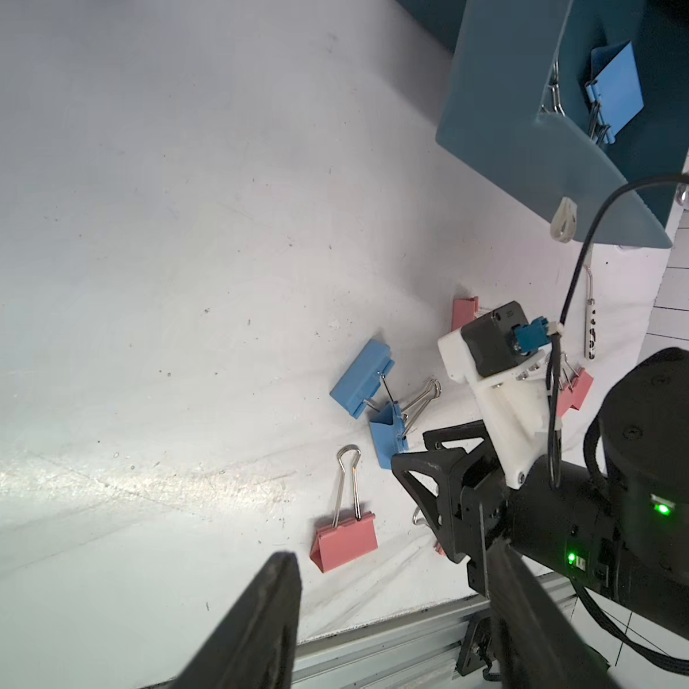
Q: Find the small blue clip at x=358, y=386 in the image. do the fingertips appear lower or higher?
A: In the image, the fingertips appear lower than the small blue clip at x=358, y=386.
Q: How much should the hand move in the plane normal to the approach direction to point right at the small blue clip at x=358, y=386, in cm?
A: The gripper should go 1.7 centimetres to the left and 6.0 centimetres down.
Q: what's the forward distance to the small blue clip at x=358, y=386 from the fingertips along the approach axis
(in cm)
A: I'd say 17.1 centimetres.
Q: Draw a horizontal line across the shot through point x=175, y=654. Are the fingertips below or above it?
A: The fingertips appear above point x=175, y=654 in the shot.
